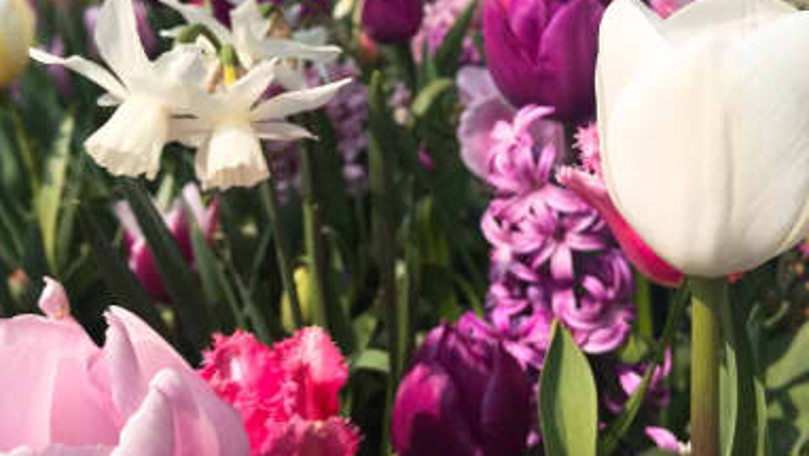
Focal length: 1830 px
For the spot at (596, 281) and the spot at (795, 90), which is farther from the camera? the spot at (596, 281)
how much behind the spot at (706, 172) is the purple flower cluster at pixel (549, 253)
Measure in cm. A rough figure will do. around 20 centimetres
Depth to the purple tulip at pixel (460, 414), please. Measure in cm. A rough figure will do. around 66 centimetres
is the spot at (244, 100) further away than 100 centimetres from cam no
Next, the distance between the purple flower cluster at pixel (549, 253) and the purple tulip at pixel (460, 414). Measure in cm. A rough figure will do. around 11 centimetres
